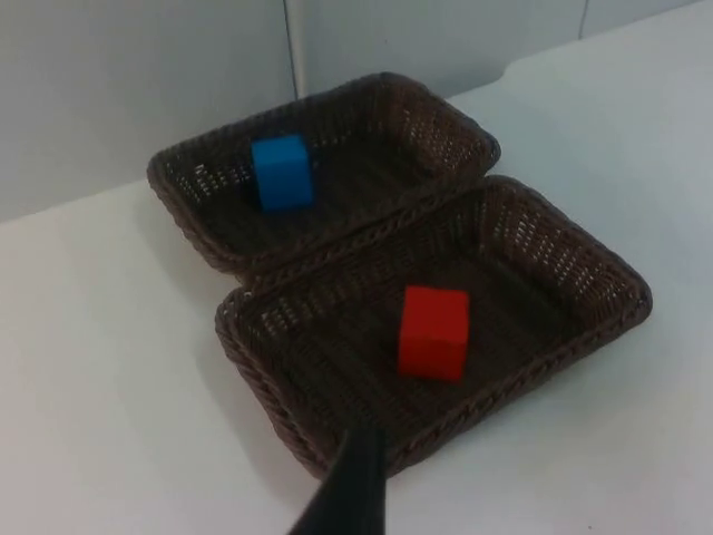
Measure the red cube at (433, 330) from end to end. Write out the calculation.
Real size: about 6.8 cm
Opposite edges: (429, 378), (438, 289)
Size in pixels = sqrt((438 - 429)^2 + (378 - 289)^2) = 89 px
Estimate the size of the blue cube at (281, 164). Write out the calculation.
Real size: about 6.9 cm
Opposite edges: (276, 137), (290, 209)
Size in pixels = sqrt((290 - 276)^2 + (209 - 137)^2) = 73 px
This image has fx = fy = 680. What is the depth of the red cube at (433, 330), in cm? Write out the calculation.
Depth = focal length * real size / size in pixels = 680 * 6.8 / 89 = 52.0 cm
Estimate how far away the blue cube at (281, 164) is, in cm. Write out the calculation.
Depth = focal length * real size / size in pixels = 680 * 6.9 / 73 = 64.3 cm
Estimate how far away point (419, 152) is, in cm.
70.7
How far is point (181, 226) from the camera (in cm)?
56.8
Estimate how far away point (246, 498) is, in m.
0.476
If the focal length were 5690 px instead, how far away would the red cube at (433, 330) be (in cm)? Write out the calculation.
Depth = focal length * real size / size in pixels = 5690 * 6.8 / 89 = 434.7 cm
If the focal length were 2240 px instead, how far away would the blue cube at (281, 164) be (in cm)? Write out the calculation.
Depth = focal length * real size / size in pixels = 2240 * 6.9 / 73 = 211.7 cm
